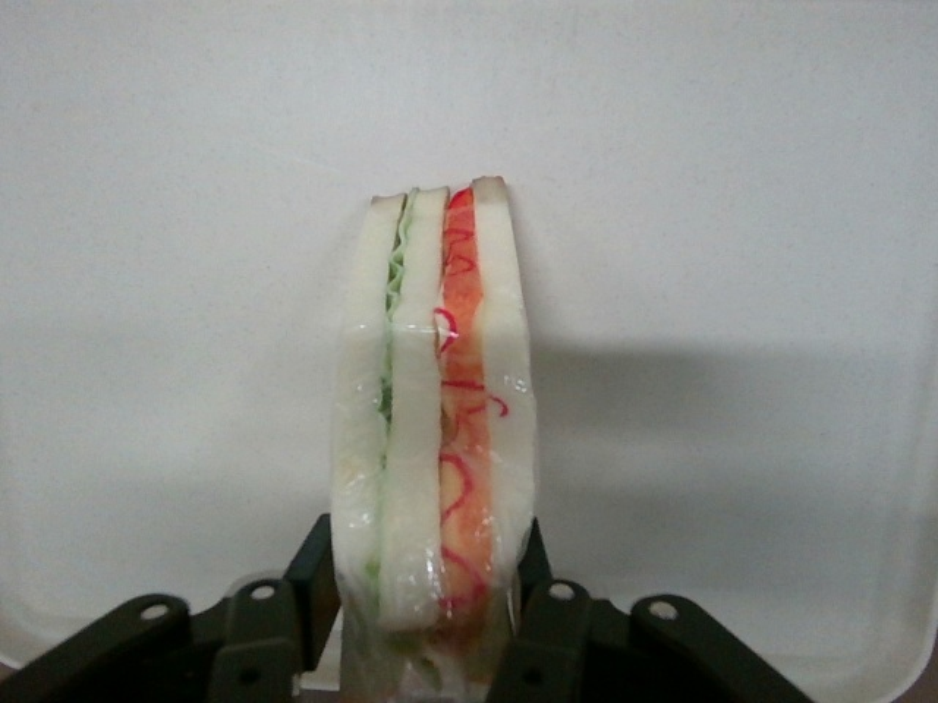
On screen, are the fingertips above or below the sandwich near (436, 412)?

The fingertips appear below the sandwich near (436, 412) in the picture.

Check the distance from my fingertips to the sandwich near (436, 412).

I'd put it at 46 millimetres.

